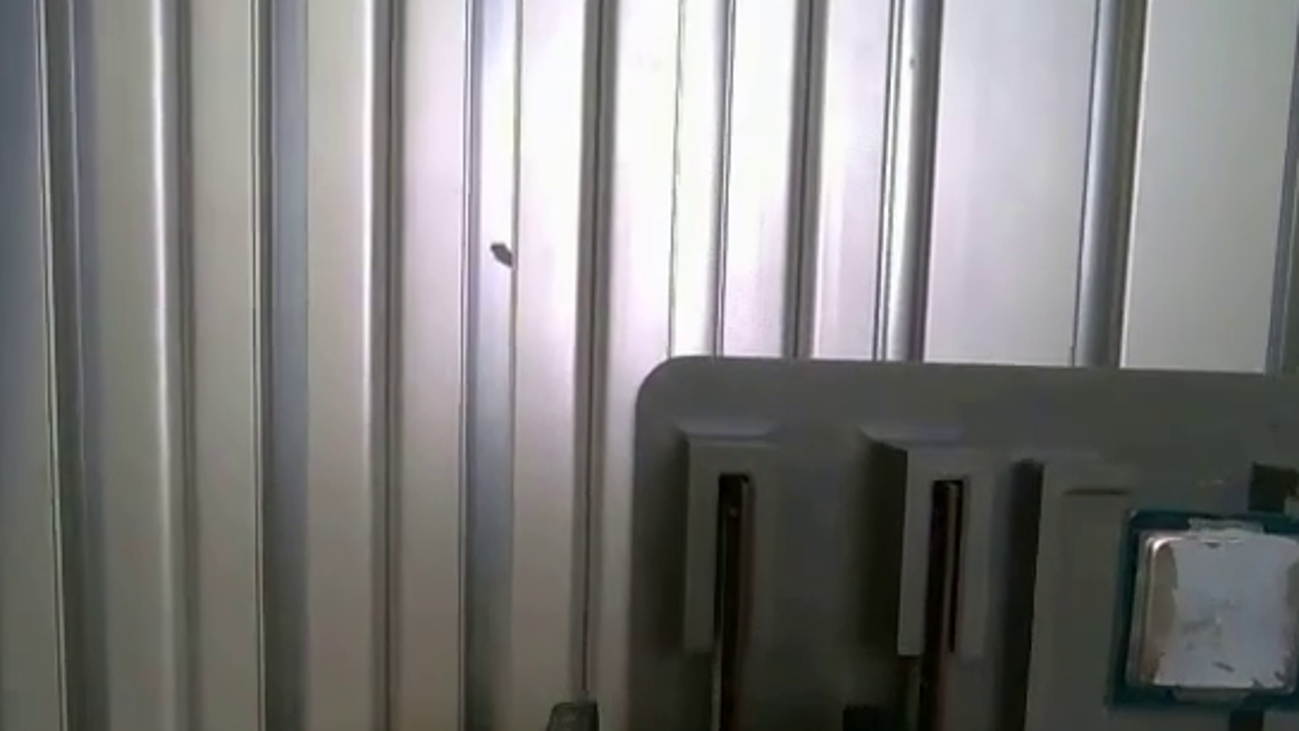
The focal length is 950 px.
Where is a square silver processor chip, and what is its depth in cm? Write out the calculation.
Location: (1221, 591)
Endpoints: (1212, 695), (1225, 521)
Size in pixels = √((1225 - 1212)² + (695 - 521)²) = 174 px
Physical size ≈ 3.2 cm
Distance from the camera = focal length · physical size / size in pixels = 950 · 3.2 / 174 = 17.5 cm
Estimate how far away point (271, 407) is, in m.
0.182
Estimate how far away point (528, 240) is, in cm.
18.0
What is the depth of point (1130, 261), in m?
0.182
